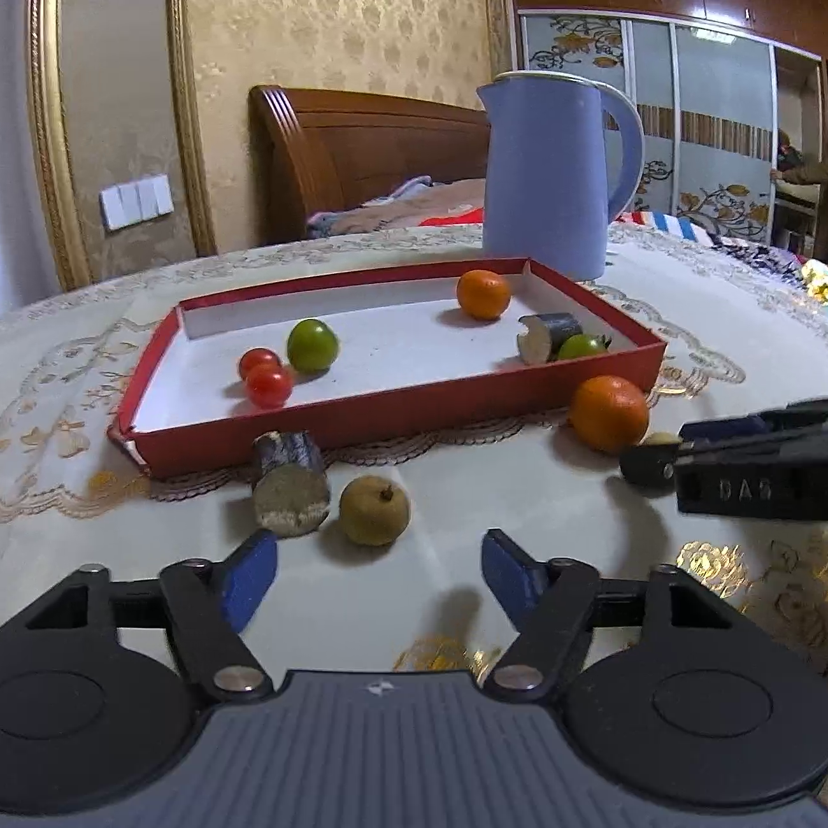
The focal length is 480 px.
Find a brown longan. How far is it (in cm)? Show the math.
Location: (375, 511)
Endpoints: (371, 547), (378, 474)
Span in the image = sqrt((378 - 371)^2 + (547 - 474)^2) = 73 px
Physical span ≈ 2.9 cm
Distance = focal length * physical span / span in the image = 480 * 2.9 / 73 = 19.1 cm
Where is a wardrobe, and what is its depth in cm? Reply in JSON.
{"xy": [702, 128], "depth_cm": 225.9}
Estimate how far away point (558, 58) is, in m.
2.583
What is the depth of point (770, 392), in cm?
27.0
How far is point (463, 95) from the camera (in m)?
2.058
